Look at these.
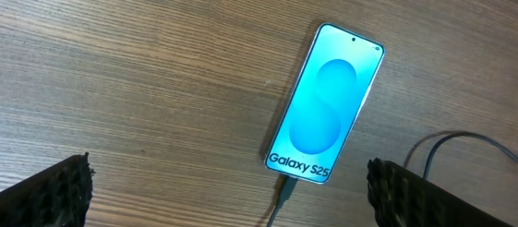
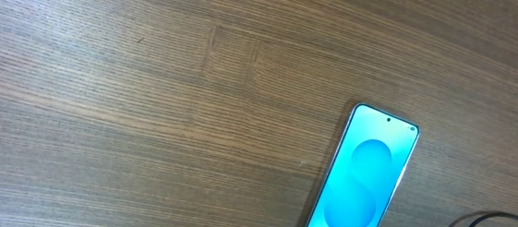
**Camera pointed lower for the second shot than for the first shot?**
no

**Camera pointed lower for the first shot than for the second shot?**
yes

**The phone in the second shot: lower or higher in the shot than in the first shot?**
lower

